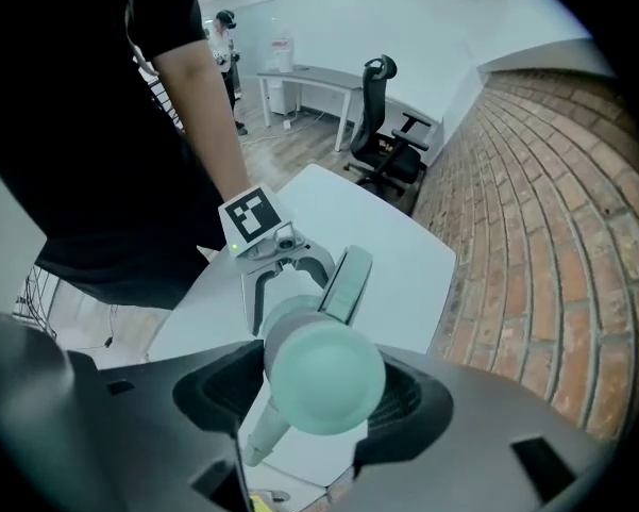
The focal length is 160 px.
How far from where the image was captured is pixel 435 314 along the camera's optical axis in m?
0.374

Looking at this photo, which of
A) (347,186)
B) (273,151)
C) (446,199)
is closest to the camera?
(347,186)

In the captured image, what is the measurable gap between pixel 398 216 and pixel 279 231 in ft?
1.412

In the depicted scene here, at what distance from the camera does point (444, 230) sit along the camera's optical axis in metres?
0.630

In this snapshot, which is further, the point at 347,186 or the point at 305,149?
the point at 305,149

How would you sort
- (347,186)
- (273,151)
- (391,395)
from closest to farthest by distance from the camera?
(391,395) < (347,186) < (273,151)

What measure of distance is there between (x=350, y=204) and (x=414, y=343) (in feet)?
1.397

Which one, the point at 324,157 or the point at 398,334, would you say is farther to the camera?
the point at 324,157

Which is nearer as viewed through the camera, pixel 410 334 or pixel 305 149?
pixel 410 334

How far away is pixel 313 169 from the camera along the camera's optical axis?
20.96 inches

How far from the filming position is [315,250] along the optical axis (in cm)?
23.0

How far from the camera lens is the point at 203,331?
303 mm

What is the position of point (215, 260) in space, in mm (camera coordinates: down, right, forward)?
(8, -269, 369)

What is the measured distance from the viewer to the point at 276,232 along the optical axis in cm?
19.6

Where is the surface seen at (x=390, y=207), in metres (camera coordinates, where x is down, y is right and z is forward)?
(-0.162, 0.234, 0.498)

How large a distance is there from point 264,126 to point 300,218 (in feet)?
8.255

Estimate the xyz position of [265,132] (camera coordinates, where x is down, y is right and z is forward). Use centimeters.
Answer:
(-175.7, -73.9, 190.2)

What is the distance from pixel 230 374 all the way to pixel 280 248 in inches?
6.45

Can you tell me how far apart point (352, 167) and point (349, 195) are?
1.466 m

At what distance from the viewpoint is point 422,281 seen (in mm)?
408

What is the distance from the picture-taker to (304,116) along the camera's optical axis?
215.9 cm

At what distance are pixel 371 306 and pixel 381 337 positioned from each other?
0.080 meters

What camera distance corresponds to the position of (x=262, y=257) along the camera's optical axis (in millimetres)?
203
